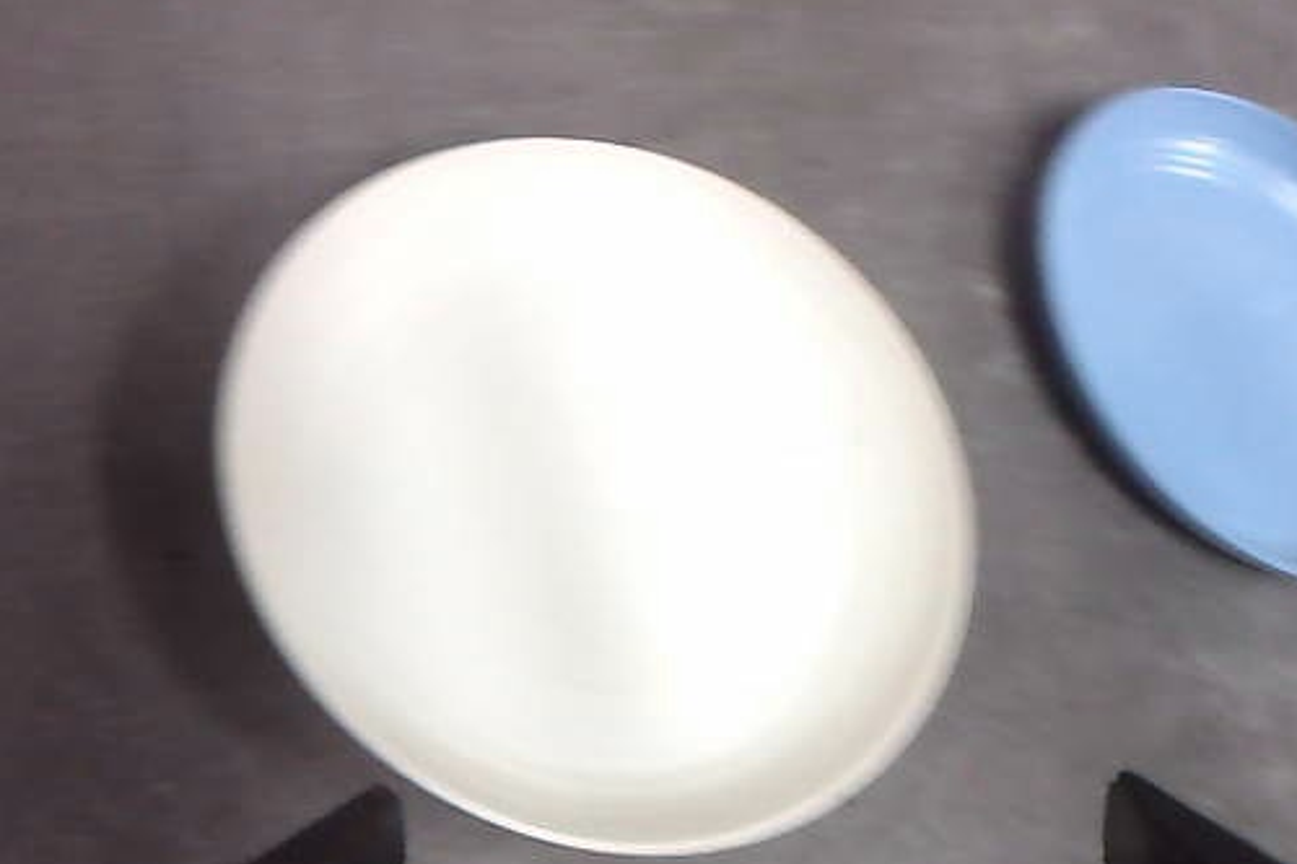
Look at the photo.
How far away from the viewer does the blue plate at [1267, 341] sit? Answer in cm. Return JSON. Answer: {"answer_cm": 46.1}
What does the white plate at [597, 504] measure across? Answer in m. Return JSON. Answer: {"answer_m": 0.208}
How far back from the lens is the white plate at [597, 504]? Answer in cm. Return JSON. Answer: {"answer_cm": 33.5}
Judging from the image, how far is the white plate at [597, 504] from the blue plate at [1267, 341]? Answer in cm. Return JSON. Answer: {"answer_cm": 28.2}
